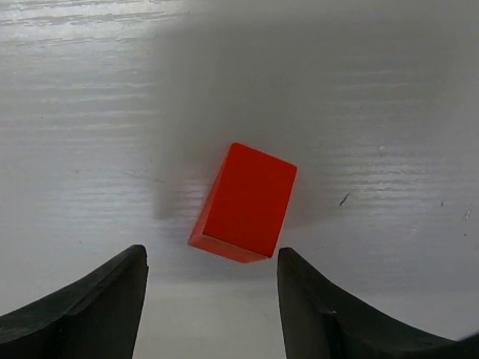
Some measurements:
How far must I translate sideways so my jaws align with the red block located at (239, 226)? Maybe 10 millimetres to the right.
